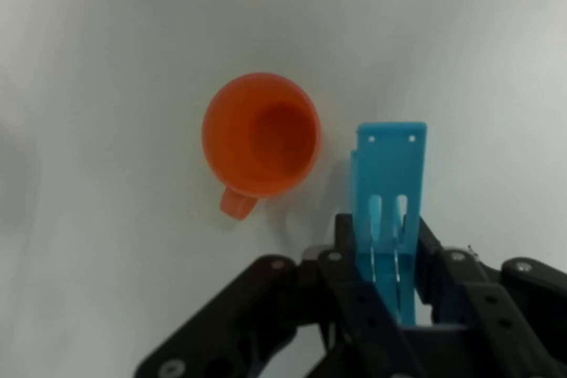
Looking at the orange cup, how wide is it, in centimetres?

The orange cup is roughly 6.1 centimetres across.

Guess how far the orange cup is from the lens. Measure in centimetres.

The camera sees the orange cup at a depth of 21.7 centimetres.

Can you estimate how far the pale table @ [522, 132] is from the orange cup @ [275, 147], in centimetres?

The distance separating the orange cup and the pale table is roughly 12.7 centimetres.

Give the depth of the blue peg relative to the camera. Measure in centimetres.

The blue peg has a depth from the camera of 13.4 centimetres.

